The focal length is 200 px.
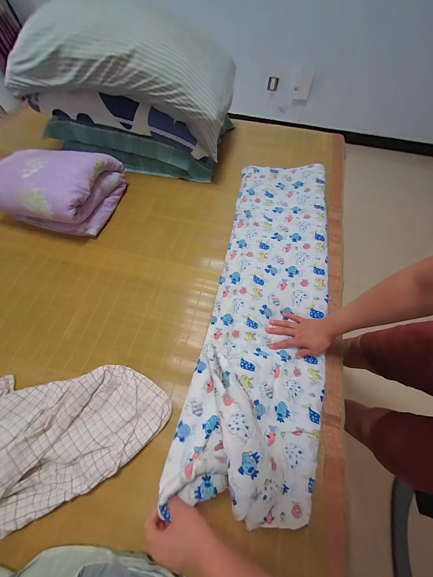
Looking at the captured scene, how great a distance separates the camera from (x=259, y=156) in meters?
0.959

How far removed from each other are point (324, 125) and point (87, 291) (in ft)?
8.434

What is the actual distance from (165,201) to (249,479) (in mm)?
855

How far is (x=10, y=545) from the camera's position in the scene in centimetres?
39.0

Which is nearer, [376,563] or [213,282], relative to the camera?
[213,282]

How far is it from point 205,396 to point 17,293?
647mm

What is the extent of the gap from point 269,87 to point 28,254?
2553 millimetres

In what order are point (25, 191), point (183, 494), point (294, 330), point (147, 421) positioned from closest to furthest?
point (183, 494) < point (147, 421) < point (294, 330) < point (25, 191)

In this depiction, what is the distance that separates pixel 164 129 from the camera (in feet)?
2.397

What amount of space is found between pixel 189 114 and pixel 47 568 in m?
1.149

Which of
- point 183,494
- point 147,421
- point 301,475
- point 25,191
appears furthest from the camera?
point 25,191

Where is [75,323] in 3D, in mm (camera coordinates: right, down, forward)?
(-418, 105, 585)

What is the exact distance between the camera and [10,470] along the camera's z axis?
0.394 meters

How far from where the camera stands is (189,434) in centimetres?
38.9

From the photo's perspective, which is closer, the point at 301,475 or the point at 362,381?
the point at 301,475

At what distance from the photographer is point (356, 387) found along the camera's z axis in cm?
90.6

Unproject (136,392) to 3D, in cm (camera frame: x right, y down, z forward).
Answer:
(-19.9, 25.9, 48.9)

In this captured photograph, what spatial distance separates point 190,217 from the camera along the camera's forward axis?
767 mm

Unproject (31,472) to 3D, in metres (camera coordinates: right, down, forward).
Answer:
(-0.395, 0.392, 0.421)

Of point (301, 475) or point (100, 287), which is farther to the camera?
point (100, 287)

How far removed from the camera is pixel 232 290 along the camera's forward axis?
0.591 m

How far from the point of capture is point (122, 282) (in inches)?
25.61

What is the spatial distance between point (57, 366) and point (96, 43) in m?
0.948
